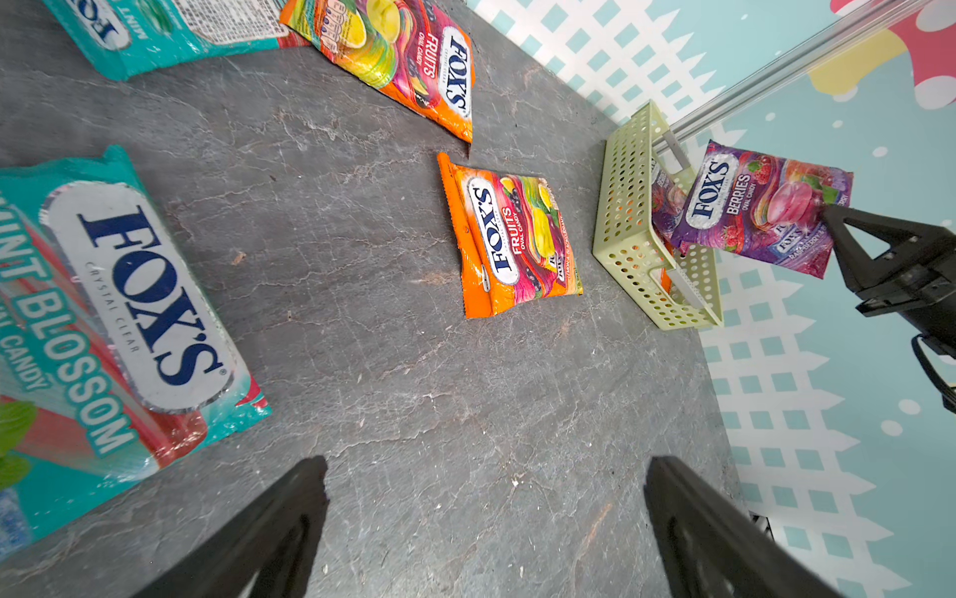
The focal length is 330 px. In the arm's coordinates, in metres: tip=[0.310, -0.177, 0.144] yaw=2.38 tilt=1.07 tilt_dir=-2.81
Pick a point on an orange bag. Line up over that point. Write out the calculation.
Orange bag: at (519, 264)
Where the gripper would land: (332, 465)
Offset right in the picture ≈ 0.135 m
Offset up in the picture ≈ 0.157 m
Picture right, in the arm's axes = (cos(yaw), sin(yaw)) = (cos(2.38), sin(2.38)) = (-0.724, 0.690)
Picture up, in the arm's axes = (-sin(yaw), cos(yaw)) = (-0.690, -0.724)
Move = offset right * picture right + offset up * picture up = 0.135 * (-0.724, 0.690) + 0.157 * (-0.690, -0.724) = (-0.206, -0.021) m
New position = tip + move = (0.310, -0.177) + (-0.206, -0.021) = (0.104, -0.198) m
Distance to move = sqrt((-0.206)^2 + (-0.021)^2) = 0.207 m
Lined up to begin with (within 0.02 m)? 0.207 >= 0.02, so no
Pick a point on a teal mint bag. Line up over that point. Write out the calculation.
Teal mint bag: at (127, 384)
Where the gripper would land: (332, 465)
Offset right in the picture ≈ -0.091 m
Offset up in the picture ≈ 0.030 m
Picture right, in the arm's axes = (cos(yaw), sin(yaw)) = (cos(2.38), sin(2.38)) = (-0.724, 0.690)
Picture up, in the arm's axes = (-sin(yaw), cos(yaw)) = (-0.690, -0.724)
Move = offset right * picture right + offset up * picture up = -0.091 * (-0.724, 0.690) + 0.030 * (-0.690, -0.724) = (0.045, -0.085) m
New position = tip + move = (0.310, -0.177) + (0.045, -0.085) = (0.355, -0.262) m
Distance to move = sqrt(0.045^2 + (-0.085)^2) = 0.096 m
Lined up to begin with (within 0.02 m)? 0.096 >= 0.02, so no
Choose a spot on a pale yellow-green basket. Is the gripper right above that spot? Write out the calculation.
Pale yellow-green basket: at (629, 250)
Where the gripper would land: (332, 465)
Offset right in the picture ≈ 0.297 m
Offset up in the picture ≈ 0.217 m
Picture right, in the arm's axes = (cos(yaw), sin(yaw)) = (cos(2.38), sin(2.38)) = (-0.724, 0.690)
Picture up, in the arm's axes = (-sin(yaw), cos(yaw)) = (-0.690, -0.724)
Move = offset right * picture right + offset up * picture up = 0.297 * (-0.724, 0.690) + 0.217 * (-0.690, -0.724) = (-0.365, 0.048) m
New position = tip + move = (0.310, -0.177) + (-0.365, 0.048) = (-0.055, -0.129) m
Distance to move = sqrt((-0.365)^2 + 0.048^2) = 0.368 m
Lined up (within 0.02 m)? 0.368 >= 0.02, so no
